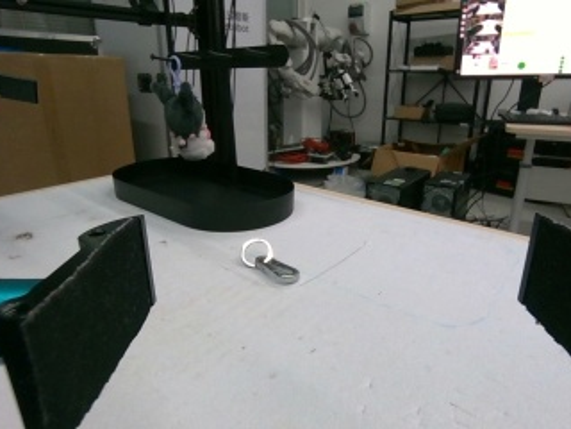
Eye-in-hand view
Distance from pixel [389, 167] to the clip near [270, 261] in mm? 2496 millimetres
Could you estimate how far pixel [350, 378] is from the camera in mm? 224 millimetres
Depth to pixel [479, 340], please. Answer in mm. 253 millimetres
Hey, which is nearer the camera, pixel [441, 353] or the clip near [270, 261]? Pixel [441, 353]
Q: distance between pixel [479, 340] and pixel [350, 378] in mm? 96 millimetres
How far is pixel [389, 167] beyond pixel [454, 192] as seen from the camera in mm? 1025 millimetres
